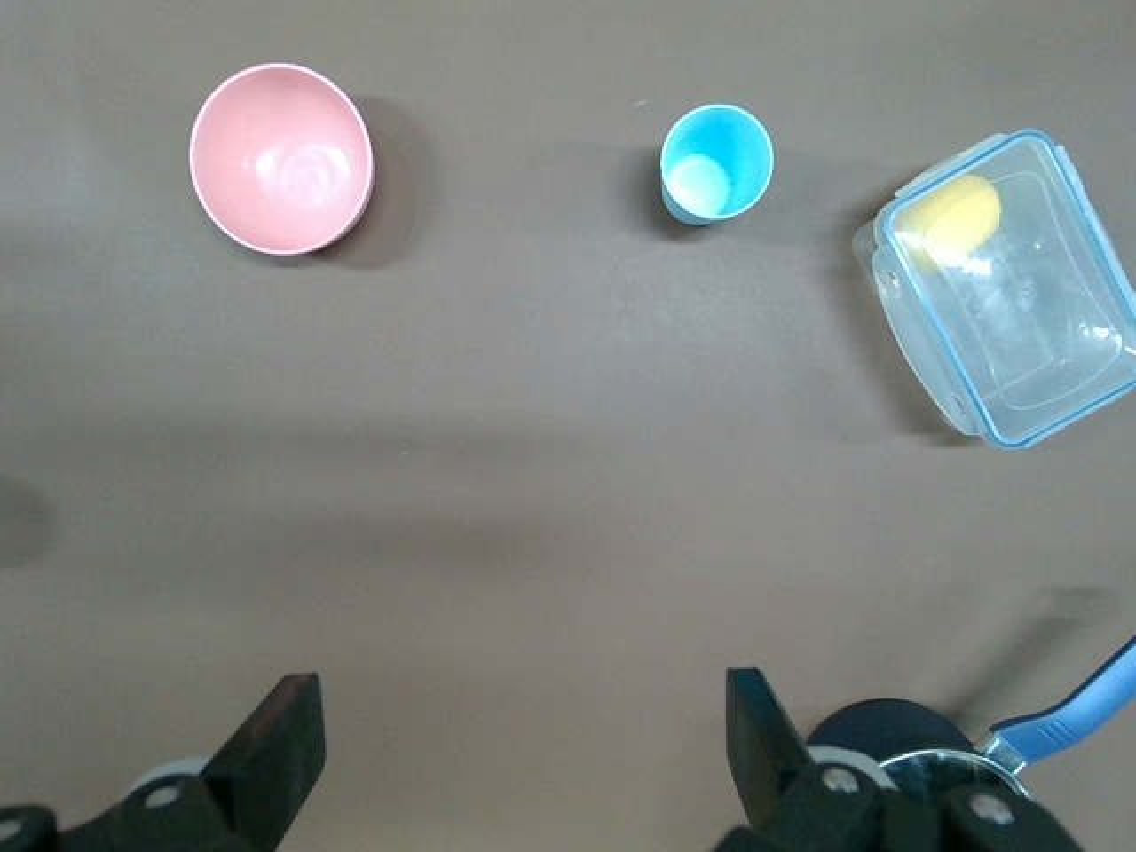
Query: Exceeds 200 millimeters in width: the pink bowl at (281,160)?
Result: No.
